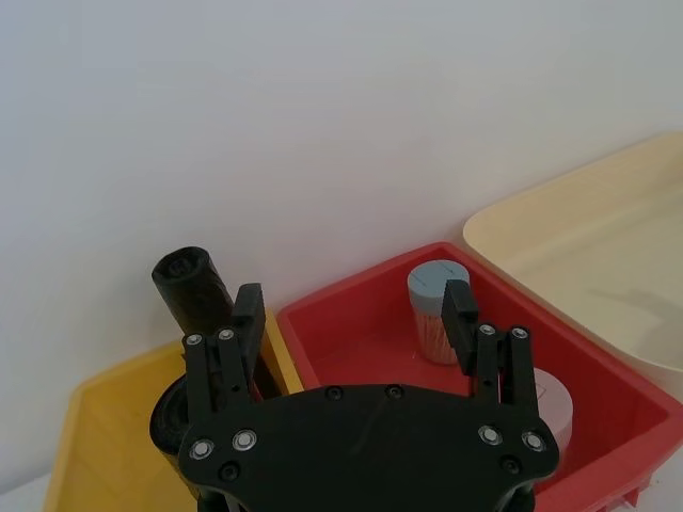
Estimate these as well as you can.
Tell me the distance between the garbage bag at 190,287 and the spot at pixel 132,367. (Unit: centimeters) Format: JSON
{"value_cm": 13.3}
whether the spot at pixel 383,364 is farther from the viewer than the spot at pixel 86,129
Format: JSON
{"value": true}
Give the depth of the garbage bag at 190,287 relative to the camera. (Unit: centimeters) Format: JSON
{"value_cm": 28.9}
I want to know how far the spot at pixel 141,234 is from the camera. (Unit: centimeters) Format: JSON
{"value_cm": 32.1}
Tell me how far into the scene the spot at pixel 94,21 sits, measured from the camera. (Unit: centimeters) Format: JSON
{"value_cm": 26.3}
